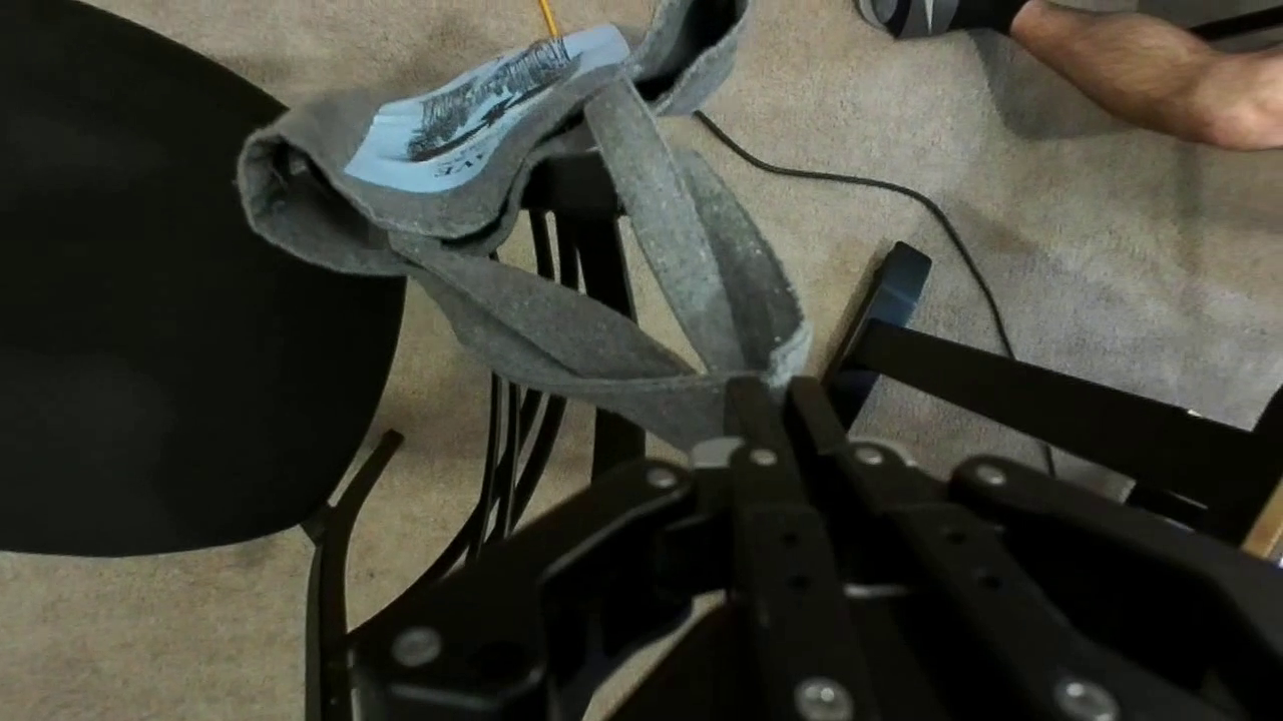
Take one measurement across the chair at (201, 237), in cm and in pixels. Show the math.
Real size: about 43.4 cm
Endpoints: (201, 55), (201, 548)
Size in the image = 548 - 55 = 493 px
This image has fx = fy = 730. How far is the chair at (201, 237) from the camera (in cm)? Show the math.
Depth = focal length * real size / size in the image = 730 * 43.4 / 493 = 64.3 cm
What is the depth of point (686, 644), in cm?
8.9
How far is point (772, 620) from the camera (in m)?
0.081
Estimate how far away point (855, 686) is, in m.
0.070
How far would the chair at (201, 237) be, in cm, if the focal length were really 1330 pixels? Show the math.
Depth = focal length * real size / size in the image = 1330 * 43.4 / 493 = 117.1 cm
